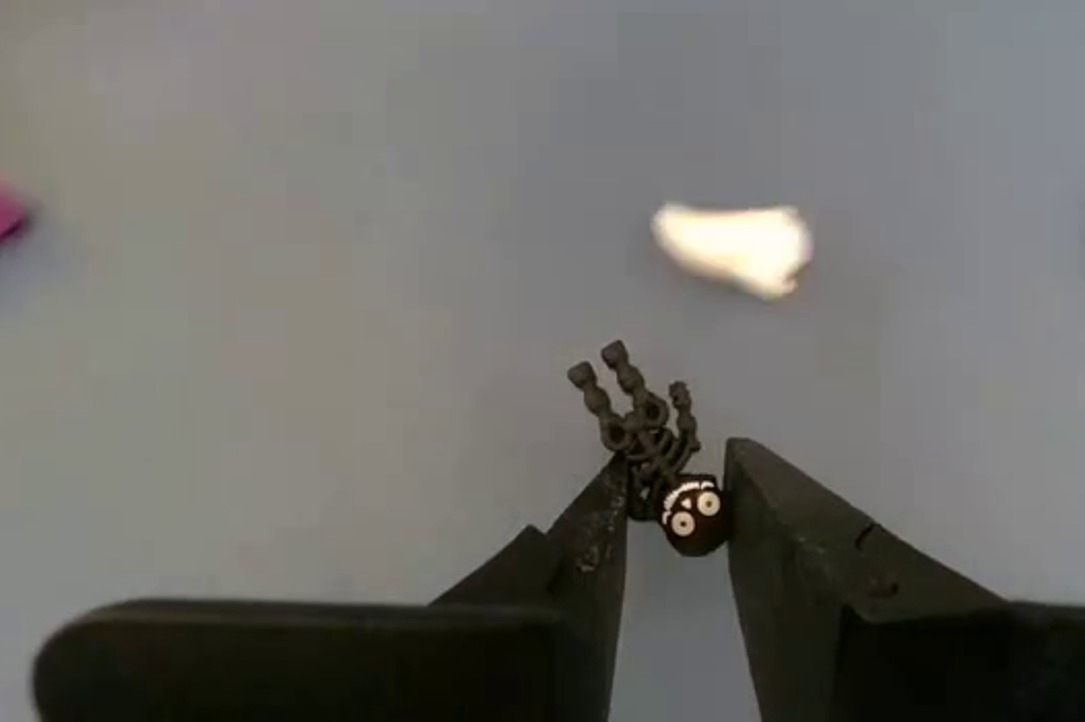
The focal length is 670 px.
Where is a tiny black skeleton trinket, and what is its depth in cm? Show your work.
Location: (677, 496)
Edge pixels: (611, 346), (703, 553)
Apparent span = √((703 - 611)² + (553 - 346)²) = 227 px
Actual span ≈ 3.5 cm
Depth = focal length × actual span / apparent span = 670 × 3.5 / 227 = 10.3 cm
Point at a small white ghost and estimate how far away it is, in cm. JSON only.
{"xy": [745, 248], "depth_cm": 13.1}
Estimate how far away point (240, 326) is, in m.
0.137
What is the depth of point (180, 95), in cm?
16.1
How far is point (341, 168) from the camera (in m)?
0.152
